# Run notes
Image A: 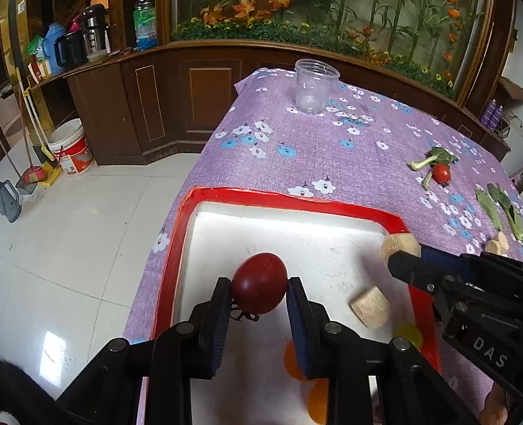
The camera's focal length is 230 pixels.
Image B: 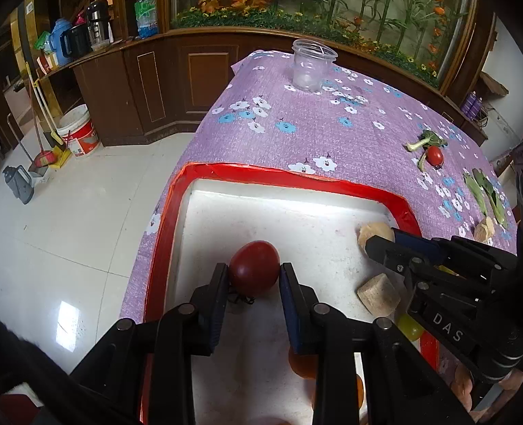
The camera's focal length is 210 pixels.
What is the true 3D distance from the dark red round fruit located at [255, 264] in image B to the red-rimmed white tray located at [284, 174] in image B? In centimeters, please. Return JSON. {"answer_cm": 7.2}
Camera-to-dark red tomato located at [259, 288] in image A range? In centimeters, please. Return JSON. {"answer_cm": 10.6}
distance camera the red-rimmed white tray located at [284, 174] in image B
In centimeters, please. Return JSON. {"answer_cm": 15.1}
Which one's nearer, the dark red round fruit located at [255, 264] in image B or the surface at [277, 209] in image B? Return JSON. {"answer": "dark red round fruit located at [255, 264] in image B"}
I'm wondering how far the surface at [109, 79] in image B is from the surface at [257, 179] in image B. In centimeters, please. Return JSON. {"answer_cm": 130.2}
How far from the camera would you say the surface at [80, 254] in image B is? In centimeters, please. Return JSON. {"answer_cm": 81.3}
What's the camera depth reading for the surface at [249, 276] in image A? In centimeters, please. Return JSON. {"answer_cm": 10.8}
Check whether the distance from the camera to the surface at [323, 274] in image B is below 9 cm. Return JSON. {"answer": false}
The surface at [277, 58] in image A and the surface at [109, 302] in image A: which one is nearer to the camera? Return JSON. {"answer": "surface at [109, 302] in image A"}
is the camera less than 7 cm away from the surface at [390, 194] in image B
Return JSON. {"answer": false}
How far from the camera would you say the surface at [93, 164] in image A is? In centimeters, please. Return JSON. {"answer_cm": 134.8}
